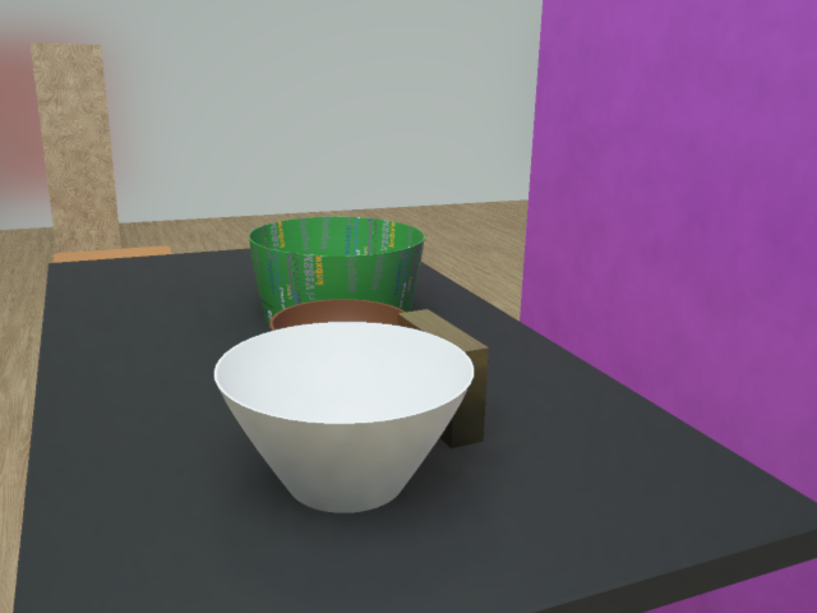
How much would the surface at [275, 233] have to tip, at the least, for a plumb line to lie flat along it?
Approximately 6 deg.
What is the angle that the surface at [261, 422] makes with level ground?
Approximately 69 deg.
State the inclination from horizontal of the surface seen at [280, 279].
Approximately 82 deg.
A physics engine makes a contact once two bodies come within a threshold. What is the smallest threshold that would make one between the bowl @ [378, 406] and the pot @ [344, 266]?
Approximately 20 cm.
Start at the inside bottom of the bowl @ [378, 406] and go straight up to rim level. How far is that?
Approximately 9 cm.
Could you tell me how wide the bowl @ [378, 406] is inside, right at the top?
Approximately 18 cm.
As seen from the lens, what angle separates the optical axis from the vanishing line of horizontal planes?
Approximately 18 deg.
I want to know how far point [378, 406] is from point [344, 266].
Approximately 24 cm.
